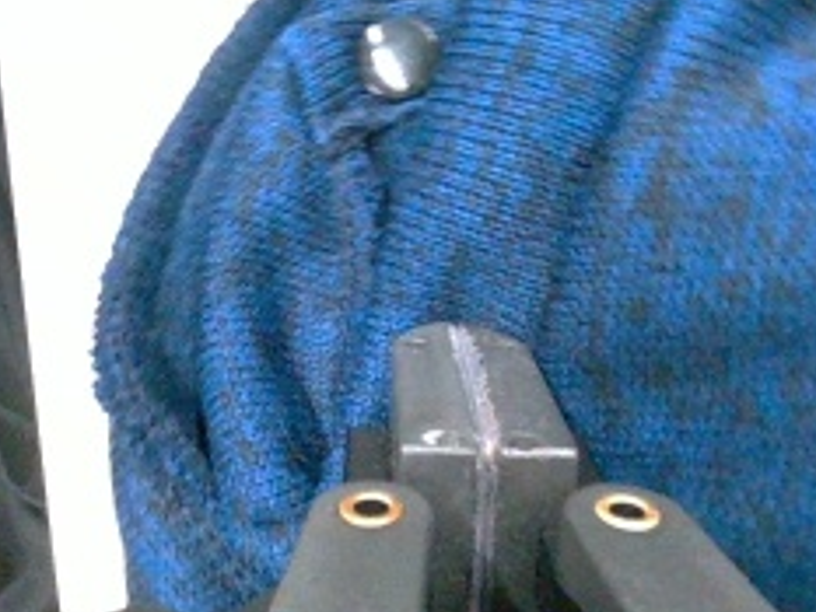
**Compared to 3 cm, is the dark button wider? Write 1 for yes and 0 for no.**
0

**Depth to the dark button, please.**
about 13.5 cm

